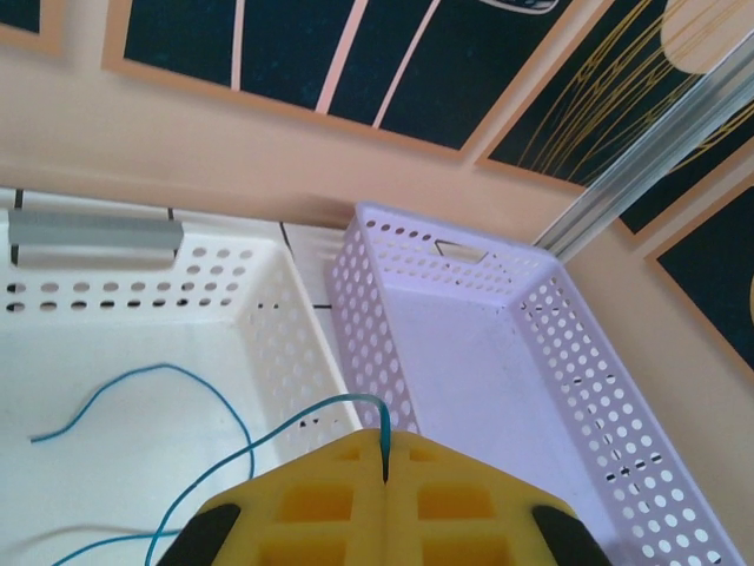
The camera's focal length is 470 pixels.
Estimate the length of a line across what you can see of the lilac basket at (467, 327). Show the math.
Actual size ~ 33.6 cm
Edge pixels: (337, 256), (691, 477)
Size in pixels = sqrt((691 - 337)**2 + (477 - 256)**2) = 417 px
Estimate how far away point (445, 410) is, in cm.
38.9
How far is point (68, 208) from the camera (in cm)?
33.6
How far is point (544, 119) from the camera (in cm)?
48.3
